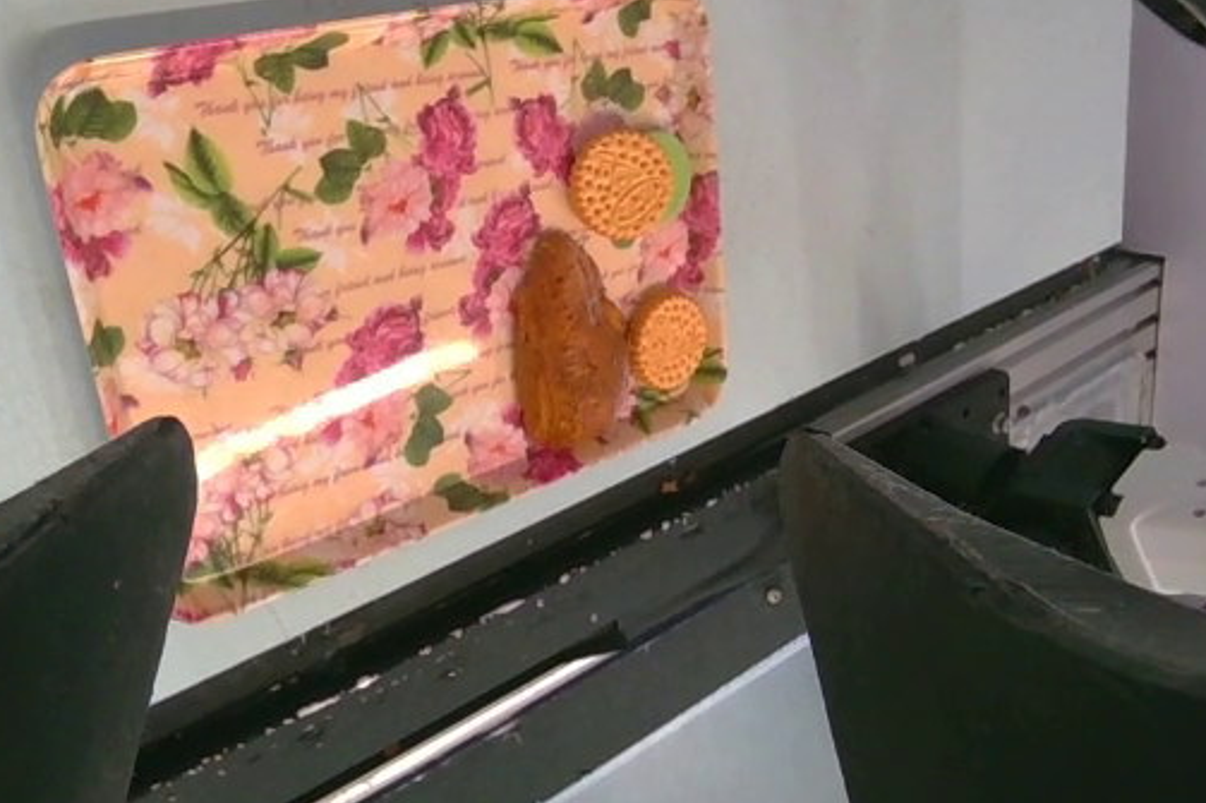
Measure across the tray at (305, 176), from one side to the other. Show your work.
Real span ≈ 21.3 cm
Edges: (358, 21), (468, 515)
Apparent span = √((468 - 358)² + (515 - 21)²) = 506 px
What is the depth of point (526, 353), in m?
0.46
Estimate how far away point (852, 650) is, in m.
0.12
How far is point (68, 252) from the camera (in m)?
0.34
